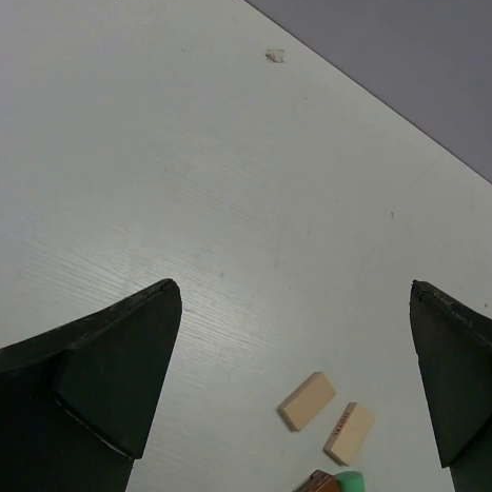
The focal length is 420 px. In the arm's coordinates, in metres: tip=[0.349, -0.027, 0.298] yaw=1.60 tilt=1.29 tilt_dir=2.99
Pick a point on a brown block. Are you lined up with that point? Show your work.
Brown block: pixel (314, 392)
Going straight down, the gripper lands at: (145, 353)
Offset right in the picture ≈ 0.172 m
Offset up in the picture ≈ -0.033 m
Picture right, in the arm's axes = (cos(yaw), sin(yaw)) = (cos(1.60), sin(1.60)) = (-0.029, 1.000)
Picture up, in the arm's axes = (-sin(yaw), cos(yaw)) = (-1.000, -0.029)
Move = offset right × picture right + offset up × picture up = 0.172 × (-0.029, 1.000) + (-0.033) × (-1.000, -0.029) = (0.028, 0.173) m
Goal = tip + move = (0.349, -0.027) + (0.028, 0.173) = (0.377, 0.146) m
Length of the move = √(0.028² + 0.173²) = 0.175 m
Lined up (within 0.02 m)? 0.175 ≥ 0.02, so no
